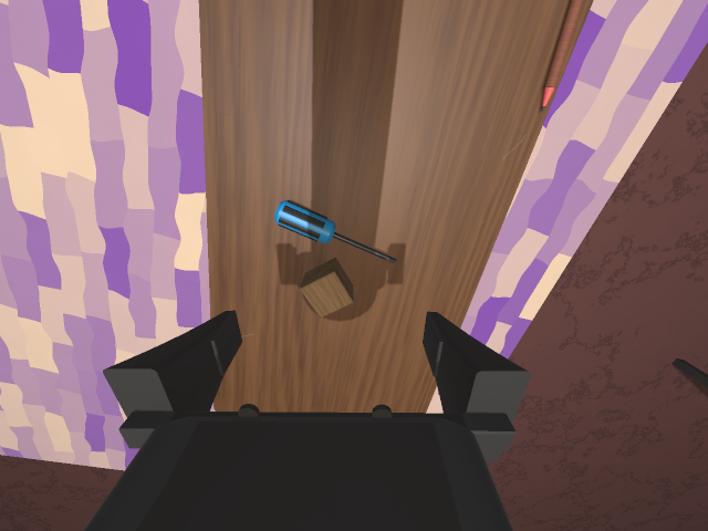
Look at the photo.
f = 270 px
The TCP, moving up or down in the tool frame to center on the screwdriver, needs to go 0.8 cm up.
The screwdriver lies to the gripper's left.
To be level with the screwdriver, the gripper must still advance 12.0 cm.
